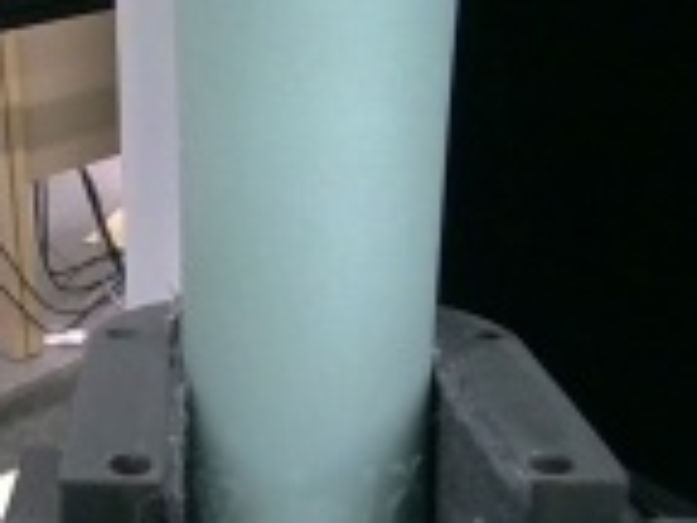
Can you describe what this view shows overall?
A smooth, pale blue-green column-like object stands upright between two dark grey gripper jaws with holes in them. Behind it on the left are a pale upright panel, some light wooden furniture and loose dark cables. The right side of the background is almost entirely black.

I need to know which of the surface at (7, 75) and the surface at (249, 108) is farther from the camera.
the surface at (7, 75)

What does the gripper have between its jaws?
A smooth, pale blue-green cylindrical object

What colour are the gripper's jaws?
The gripper's jaws are dark grey.

